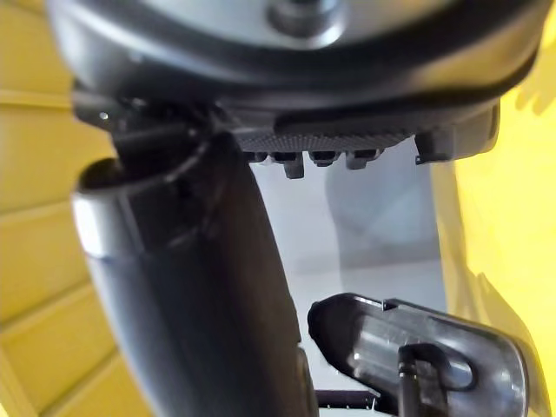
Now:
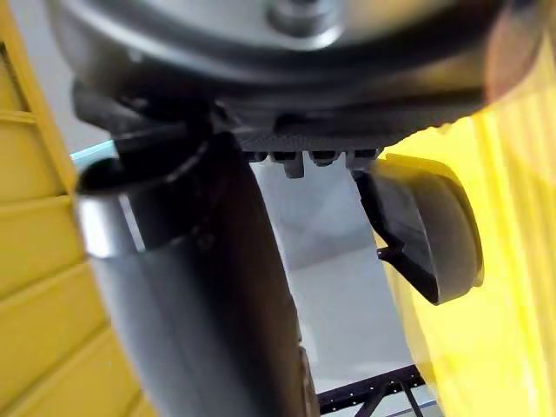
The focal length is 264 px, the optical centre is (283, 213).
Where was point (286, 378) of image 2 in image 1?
on the gripper
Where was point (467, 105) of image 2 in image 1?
on the gripper
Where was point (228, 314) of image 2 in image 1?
on the gripper
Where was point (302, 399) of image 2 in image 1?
on the gripper
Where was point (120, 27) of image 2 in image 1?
on the gripper
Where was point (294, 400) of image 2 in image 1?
on the gripper
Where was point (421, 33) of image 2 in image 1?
on the gripper
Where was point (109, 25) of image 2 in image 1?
on the gripper
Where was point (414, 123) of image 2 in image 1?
on the gripper
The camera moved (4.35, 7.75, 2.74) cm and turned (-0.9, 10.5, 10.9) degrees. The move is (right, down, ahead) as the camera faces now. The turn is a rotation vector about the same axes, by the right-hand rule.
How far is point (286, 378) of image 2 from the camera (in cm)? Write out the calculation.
In image 1: it moves with the camera, so can't triangulate
Estimated depth: about 6.3 cm
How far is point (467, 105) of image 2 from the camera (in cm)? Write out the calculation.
In image 1: it moves with the camera, so can't triangulate
Estimated depth: about 6.2 cm
